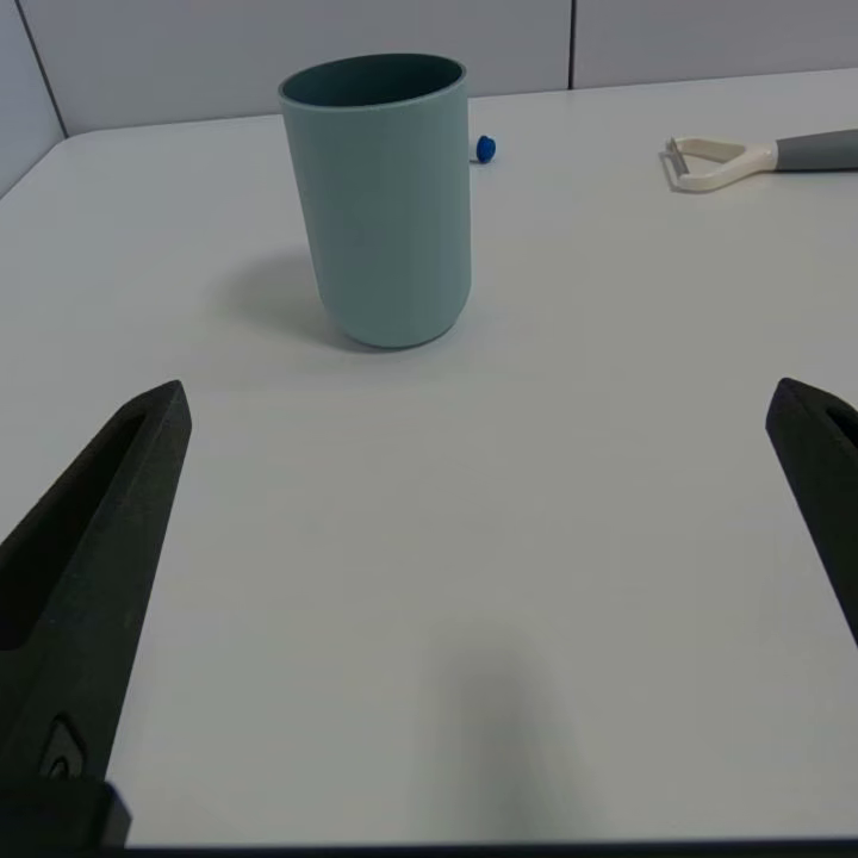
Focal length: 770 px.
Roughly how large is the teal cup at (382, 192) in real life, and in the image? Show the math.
Physical size ≈ 12.2 cm
Opposite edges: (369, 55), (397, 349)
Size in the image = √((397 - 369)² + (349 - 55)²) = 295 px
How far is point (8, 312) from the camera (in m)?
0.396
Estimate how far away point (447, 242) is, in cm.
31.2
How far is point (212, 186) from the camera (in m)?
0.508
